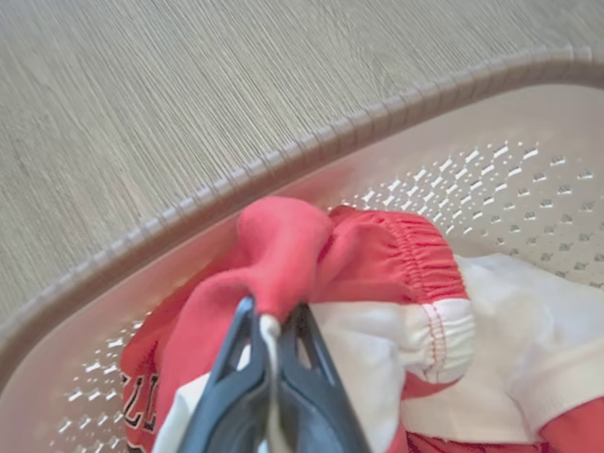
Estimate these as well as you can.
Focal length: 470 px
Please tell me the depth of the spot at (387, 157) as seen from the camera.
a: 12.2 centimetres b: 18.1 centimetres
b
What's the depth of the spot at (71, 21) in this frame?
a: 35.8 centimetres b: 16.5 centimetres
a
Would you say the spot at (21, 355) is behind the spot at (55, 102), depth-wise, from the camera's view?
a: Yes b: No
b
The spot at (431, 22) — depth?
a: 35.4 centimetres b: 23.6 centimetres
a
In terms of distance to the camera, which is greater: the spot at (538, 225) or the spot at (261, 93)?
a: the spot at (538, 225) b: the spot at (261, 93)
b
